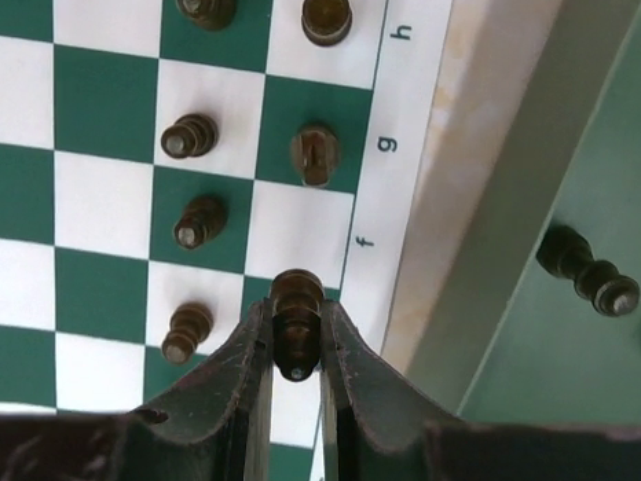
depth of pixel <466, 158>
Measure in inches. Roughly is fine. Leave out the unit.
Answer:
8
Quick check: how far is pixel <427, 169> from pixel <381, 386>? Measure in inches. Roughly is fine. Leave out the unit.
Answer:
5
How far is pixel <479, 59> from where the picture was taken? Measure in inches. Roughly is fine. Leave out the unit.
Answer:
7
